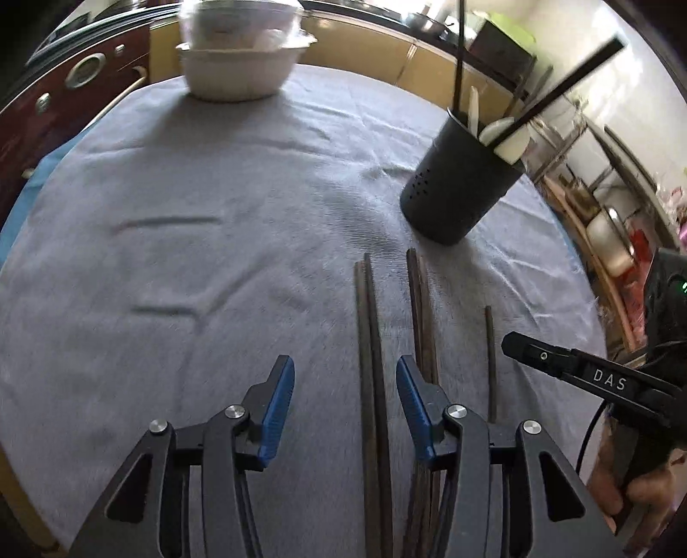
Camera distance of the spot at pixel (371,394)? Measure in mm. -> 145 millimeters
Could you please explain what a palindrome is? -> A palindrome is a word or phrase that reads the same forwards and backwards, such as "level".
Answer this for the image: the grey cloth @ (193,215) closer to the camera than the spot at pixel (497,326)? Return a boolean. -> true
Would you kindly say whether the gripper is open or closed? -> The gripper is open, with a clear gap between its two fingers.
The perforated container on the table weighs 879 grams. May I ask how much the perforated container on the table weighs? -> 879 grams
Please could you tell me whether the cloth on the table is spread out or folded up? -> The cloth is spread out over the table, with some creases in it.
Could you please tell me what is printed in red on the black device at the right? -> The lettering on the black device is white rather than red, and it reads "DAS".
